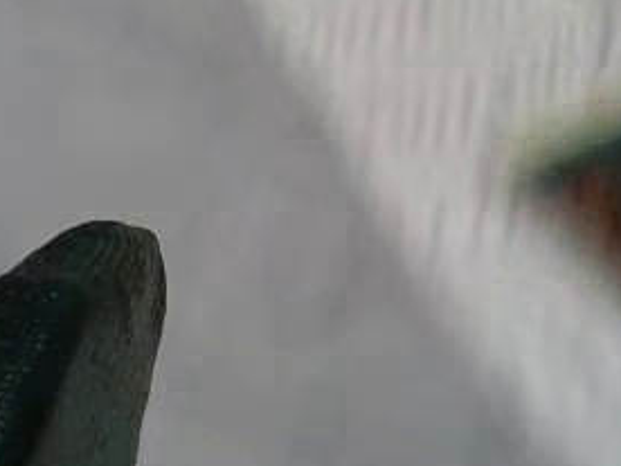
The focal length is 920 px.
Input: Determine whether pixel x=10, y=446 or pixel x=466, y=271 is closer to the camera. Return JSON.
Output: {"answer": "pixel x=10, y=446"}
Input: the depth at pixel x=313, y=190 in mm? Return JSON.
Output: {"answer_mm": 353}
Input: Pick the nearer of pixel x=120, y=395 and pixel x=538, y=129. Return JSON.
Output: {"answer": "pixel x=120, y=395"}
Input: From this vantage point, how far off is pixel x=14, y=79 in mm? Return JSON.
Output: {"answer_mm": 359}
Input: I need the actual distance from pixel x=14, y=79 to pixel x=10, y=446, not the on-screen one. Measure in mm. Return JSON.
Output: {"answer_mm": 319}
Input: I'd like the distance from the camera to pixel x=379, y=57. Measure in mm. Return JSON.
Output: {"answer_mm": 438}
